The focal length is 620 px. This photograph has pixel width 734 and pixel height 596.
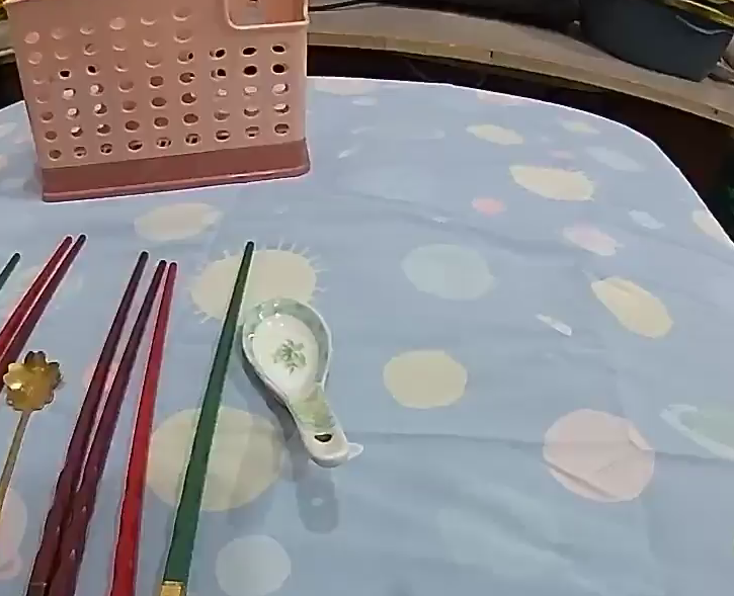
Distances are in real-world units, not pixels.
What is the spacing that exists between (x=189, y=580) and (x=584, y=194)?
36.3cm

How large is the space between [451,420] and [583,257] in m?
0.160

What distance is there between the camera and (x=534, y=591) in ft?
0.605

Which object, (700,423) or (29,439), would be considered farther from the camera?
(700,423)

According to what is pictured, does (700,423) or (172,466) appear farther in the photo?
(700,423)

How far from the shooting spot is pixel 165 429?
0.762 ft

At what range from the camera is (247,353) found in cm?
25.5

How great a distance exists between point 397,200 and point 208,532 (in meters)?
0.245

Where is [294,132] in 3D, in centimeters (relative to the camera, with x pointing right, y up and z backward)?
(-4.6, 11.0, -40.0)

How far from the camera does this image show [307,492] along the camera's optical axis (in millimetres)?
213

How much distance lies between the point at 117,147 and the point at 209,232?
0.098 metres

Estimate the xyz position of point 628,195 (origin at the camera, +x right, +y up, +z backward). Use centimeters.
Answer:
(19.2, 8.4, -43.8)

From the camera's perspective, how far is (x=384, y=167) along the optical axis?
1.398ft

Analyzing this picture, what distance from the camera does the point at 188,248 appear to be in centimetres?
33.5

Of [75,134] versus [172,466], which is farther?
[75,134]

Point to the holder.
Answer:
(165, 79)

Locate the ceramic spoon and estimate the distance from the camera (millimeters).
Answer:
(297,372), 258 millimeters

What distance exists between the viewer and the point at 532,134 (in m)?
0.518

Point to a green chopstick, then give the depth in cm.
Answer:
[200,474], 21.5 cm

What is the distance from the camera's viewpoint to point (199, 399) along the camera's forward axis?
0.247 metres
